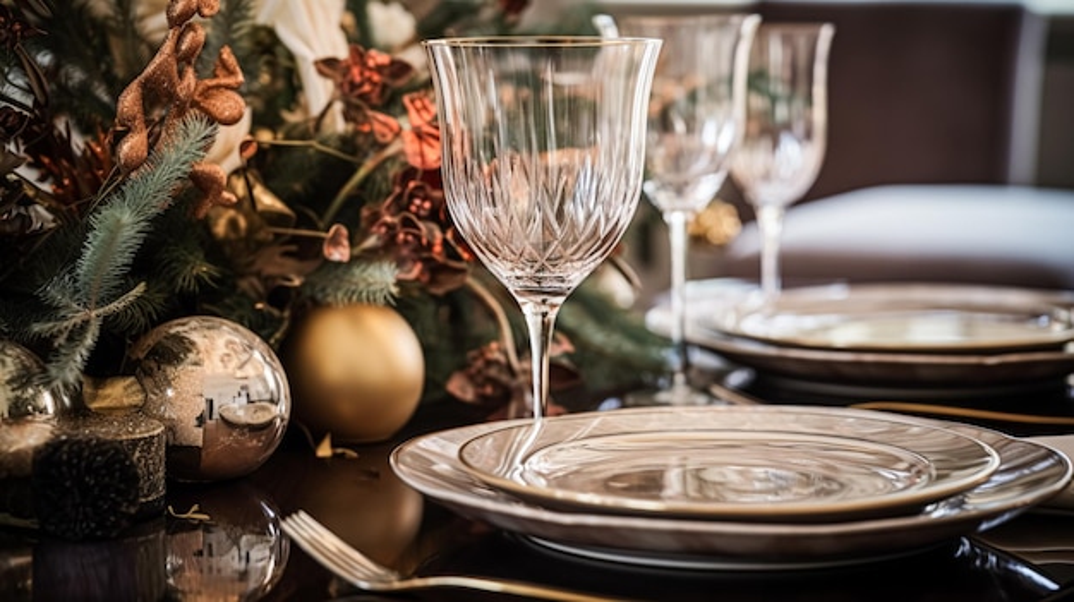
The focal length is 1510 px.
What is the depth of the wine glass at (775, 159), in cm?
138.2
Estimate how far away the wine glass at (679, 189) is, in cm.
116.5
